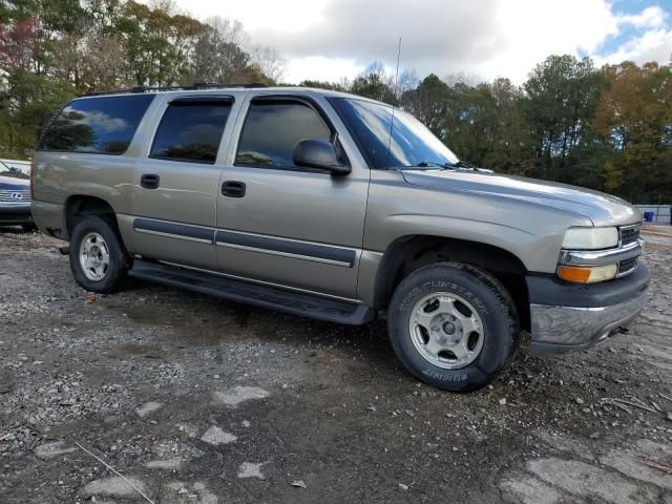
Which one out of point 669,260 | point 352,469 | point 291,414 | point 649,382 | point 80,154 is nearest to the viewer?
point 352,469

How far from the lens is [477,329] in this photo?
3.06 metres

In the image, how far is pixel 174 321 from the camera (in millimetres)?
4320

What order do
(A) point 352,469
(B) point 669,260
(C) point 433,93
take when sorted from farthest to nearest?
(C) point 433,93 → (B) point 669,260 → (A) point 352,469

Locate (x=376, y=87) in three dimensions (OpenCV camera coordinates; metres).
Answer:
(1.69, -6.87, 21.20)

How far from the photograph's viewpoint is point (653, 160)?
4219cm

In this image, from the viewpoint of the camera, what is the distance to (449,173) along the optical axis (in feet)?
11.4

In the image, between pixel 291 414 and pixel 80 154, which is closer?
pixel 291 414

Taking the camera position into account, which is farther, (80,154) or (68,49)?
(68,49)

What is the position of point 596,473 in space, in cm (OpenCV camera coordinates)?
(122, 104, 238)

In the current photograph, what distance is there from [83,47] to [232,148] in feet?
95.9

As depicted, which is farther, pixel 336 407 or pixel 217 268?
pixel 217 268

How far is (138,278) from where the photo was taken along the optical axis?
505 centimetres

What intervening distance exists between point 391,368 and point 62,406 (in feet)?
6.58

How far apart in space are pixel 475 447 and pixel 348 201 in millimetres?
1681

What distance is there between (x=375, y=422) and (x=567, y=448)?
0.99 m

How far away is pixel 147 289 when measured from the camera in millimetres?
5250

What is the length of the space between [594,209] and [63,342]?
3644 millimetres

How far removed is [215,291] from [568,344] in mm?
2585

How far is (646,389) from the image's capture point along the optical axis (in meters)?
3.39

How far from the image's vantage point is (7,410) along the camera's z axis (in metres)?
2.64

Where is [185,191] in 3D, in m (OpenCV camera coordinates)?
(-1.22, -0.49, 4.10)

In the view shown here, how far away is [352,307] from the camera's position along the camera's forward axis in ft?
11.6
